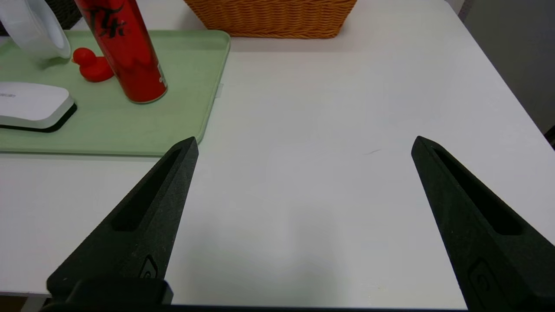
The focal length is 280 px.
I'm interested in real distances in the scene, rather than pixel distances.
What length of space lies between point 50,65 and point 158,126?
0.252 m

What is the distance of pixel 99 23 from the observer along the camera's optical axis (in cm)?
28.7

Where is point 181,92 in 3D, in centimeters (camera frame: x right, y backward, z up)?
(-13.5, -38.8, 9.0)

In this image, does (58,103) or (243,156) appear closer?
(243,156)

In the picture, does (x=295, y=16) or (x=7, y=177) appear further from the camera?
(x=295, y=16)

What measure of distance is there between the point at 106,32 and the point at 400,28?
1.467ft

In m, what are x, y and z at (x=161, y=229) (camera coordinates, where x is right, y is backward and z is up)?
(-0.035, -0.084, -0.021)

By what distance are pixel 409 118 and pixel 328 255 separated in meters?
0.207

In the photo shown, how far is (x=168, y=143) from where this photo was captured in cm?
33.1

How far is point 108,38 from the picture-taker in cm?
30.0

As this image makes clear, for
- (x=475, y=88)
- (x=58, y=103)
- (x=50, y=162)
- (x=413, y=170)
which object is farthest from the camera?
(x=475, y=88)

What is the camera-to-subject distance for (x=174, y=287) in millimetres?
234

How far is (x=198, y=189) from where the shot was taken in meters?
0.293

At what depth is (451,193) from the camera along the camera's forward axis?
0.294 feet

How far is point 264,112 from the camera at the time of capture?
362 millimetres

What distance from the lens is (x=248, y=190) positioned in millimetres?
291

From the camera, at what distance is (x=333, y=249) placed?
25.0 centimetres

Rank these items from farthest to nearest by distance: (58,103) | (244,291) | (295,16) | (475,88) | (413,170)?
(295,16) > (475,88) > (58,103) > (413,170) > (244,291)

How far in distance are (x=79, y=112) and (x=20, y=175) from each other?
0.101 m

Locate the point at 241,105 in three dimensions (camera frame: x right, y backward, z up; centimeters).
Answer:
(-5.0, -37.1, 6.9)

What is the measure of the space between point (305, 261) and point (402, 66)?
32.7cm

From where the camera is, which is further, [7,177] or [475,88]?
[475,88]
